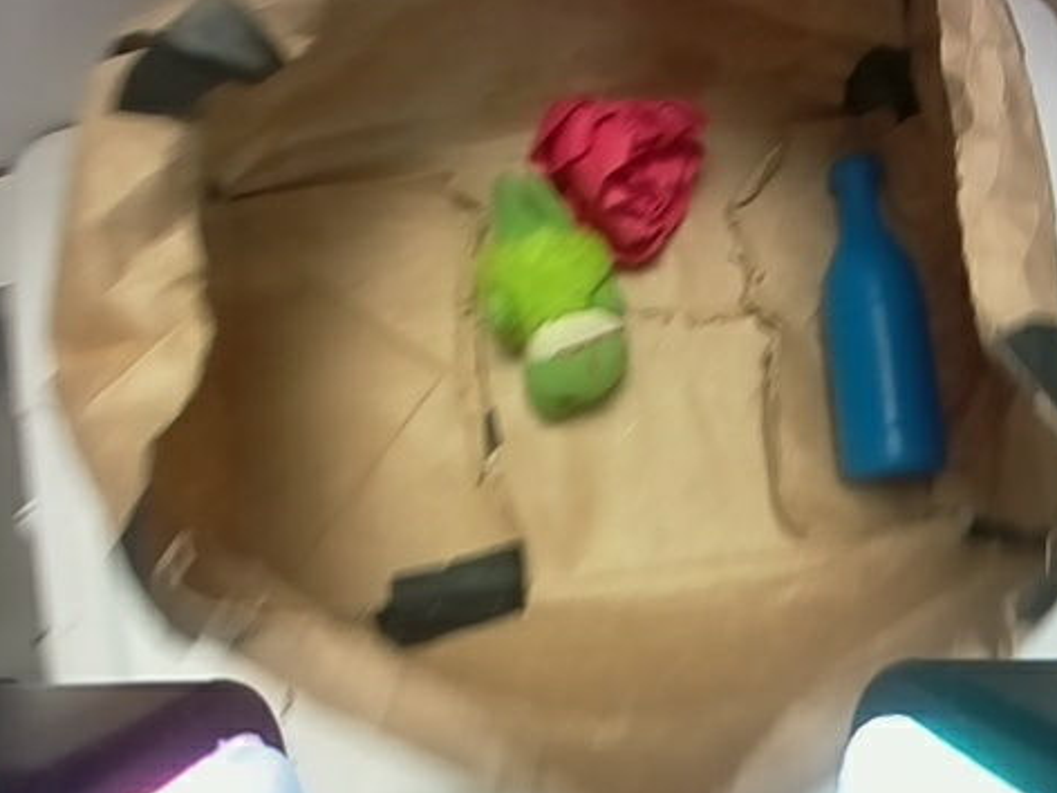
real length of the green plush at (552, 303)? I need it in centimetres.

7.8 centimetres

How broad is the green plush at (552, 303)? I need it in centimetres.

4.6 centimetres

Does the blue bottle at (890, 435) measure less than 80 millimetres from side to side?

Yes

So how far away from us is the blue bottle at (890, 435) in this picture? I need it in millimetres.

231 millimetres

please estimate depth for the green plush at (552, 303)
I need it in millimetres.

238 millimetres

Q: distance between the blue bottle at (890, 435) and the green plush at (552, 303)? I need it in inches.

4.5 inches

